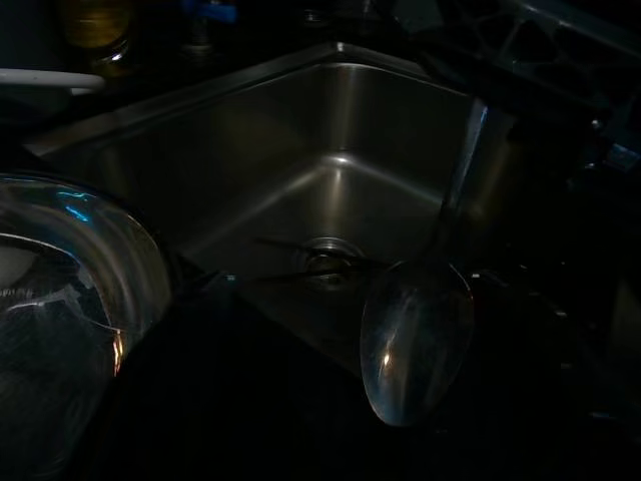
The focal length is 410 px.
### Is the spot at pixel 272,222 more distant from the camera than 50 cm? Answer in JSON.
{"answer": true}

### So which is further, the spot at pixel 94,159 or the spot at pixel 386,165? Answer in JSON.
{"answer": "spot at pixel 386,165"}

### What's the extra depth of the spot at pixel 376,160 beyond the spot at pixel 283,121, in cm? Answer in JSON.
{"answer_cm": 9.4}

